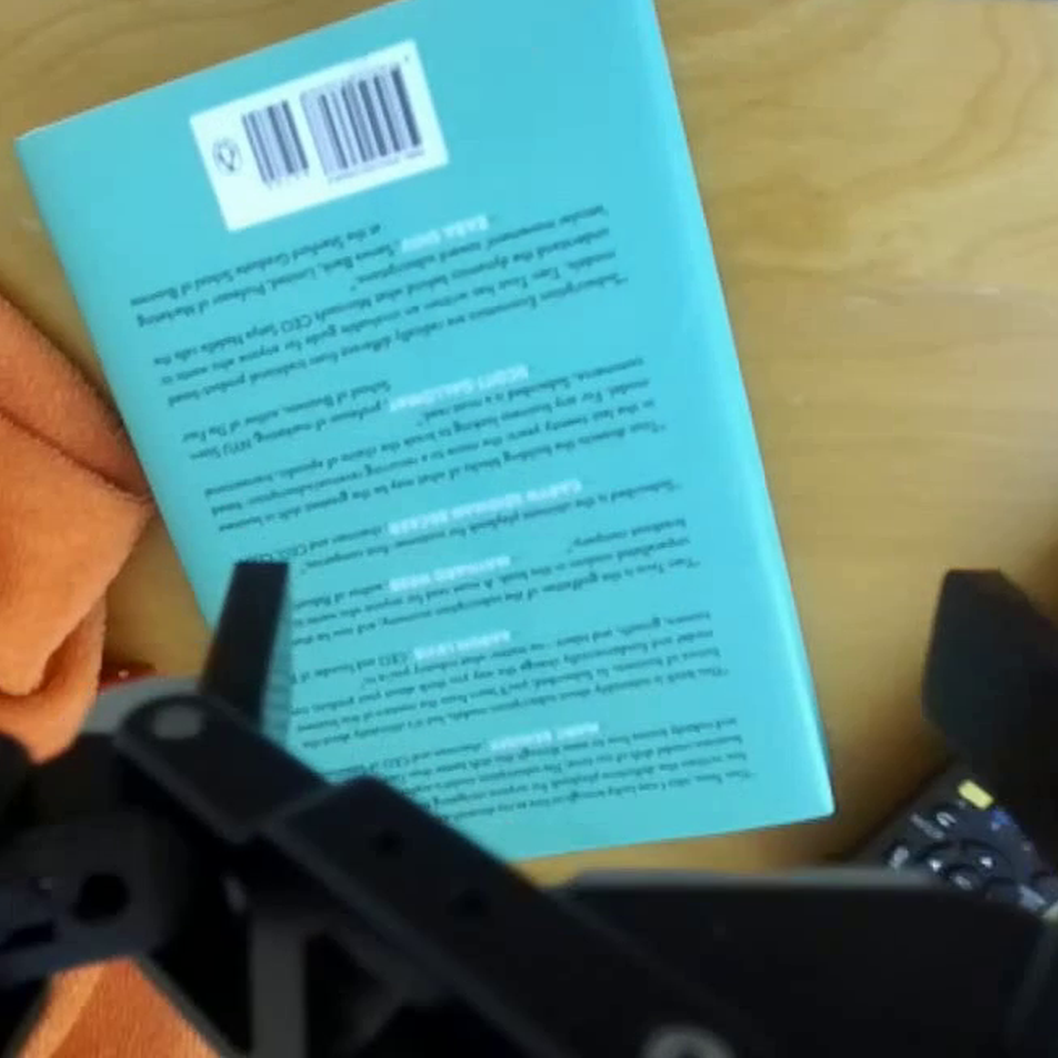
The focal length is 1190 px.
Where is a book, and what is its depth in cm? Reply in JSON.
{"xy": [379, 226], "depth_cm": 28.8}
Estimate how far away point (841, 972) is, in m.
0.086
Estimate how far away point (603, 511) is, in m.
0.305
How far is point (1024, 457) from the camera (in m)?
0.309
